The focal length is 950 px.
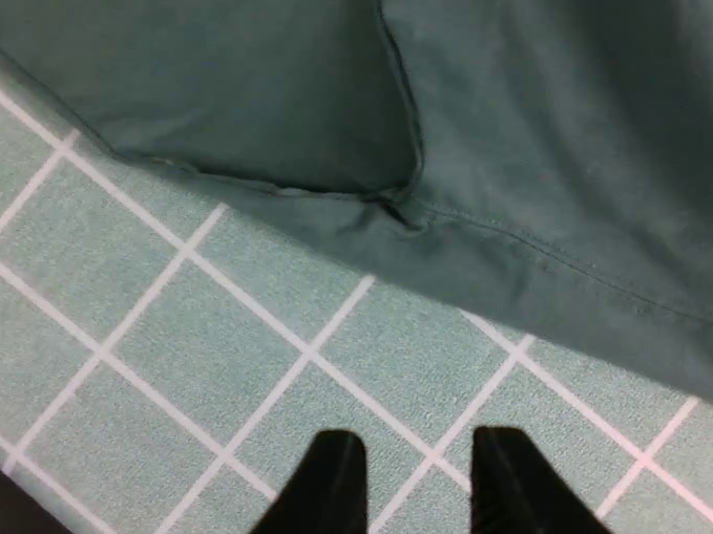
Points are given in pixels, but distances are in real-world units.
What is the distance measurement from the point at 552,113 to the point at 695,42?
0.145ft

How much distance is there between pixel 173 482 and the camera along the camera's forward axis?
28.5 centimetres

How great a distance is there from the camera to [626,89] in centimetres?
27.1

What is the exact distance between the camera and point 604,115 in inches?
10.74

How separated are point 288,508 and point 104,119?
0.213 m

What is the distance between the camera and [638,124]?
27.0 cm

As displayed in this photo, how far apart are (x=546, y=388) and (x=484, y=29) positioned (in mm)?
107

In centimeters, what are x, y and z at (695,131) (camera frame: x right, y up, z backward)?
(9.6, 3.8, -26.5)

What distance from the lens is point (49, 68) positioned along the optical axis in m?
0.286

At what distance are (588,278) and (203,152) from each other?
0.119 m

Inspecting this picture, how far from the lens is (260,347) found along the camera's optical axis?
28.4 centimetres

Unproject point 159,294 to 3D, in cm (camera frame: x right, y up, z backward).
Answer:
(-5.9, -0.8, -28.6)

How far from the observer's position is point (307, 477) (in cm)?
10.1

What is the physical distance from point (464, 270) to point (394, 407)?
4.6 centimetres

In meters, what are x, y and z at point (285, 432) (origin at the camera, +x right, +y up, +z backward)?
(-0.021, -0.049, -0.284)

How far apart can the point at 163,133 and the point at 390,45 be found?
0.072m

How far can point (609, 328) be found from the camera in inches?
10.83

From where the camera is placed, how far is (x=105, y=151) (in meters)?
0.283
